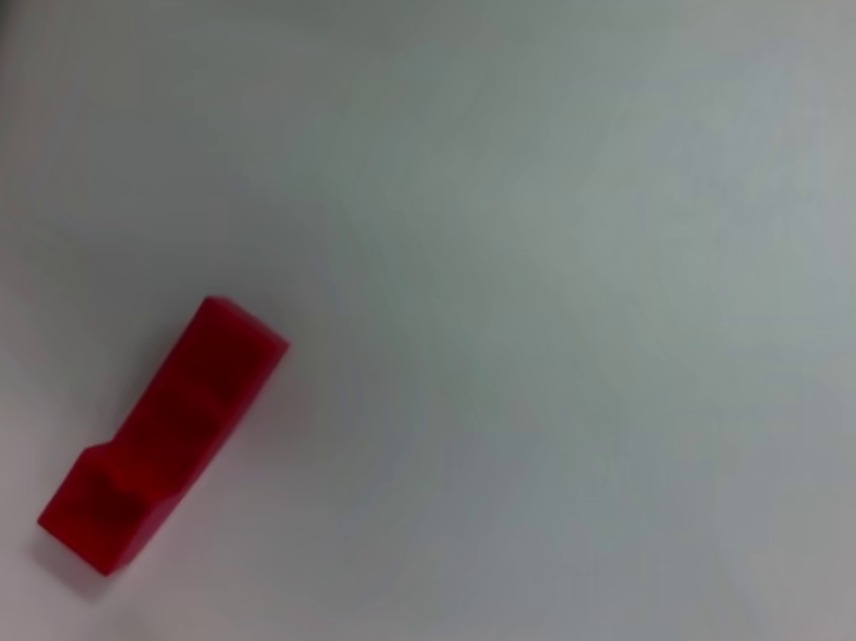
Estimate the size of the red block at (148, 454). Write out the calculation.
Actual size ≈ 4.9 cm
Endpoints: (73, 549), (255, 320)
Size in the image = √((255 − 73)² + (549 − 320)²) = 293 px
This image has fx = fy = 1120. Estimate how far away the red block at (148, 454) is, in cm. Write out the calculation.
Depth = focal length × actual size ÷ size in the image = 1120 × 4.9 ÷ 293 = 18.7 cm
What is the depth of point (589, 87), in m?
0.218
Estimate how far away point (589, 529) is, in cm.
19.8
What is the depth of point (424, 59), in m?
0.219
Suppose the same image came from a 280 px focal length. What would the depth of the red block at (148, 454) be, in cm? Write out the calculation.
Depth = focal length × actual size ÷ size in the image = 280 × 4.9 ÷ 293 = 4.7 cm
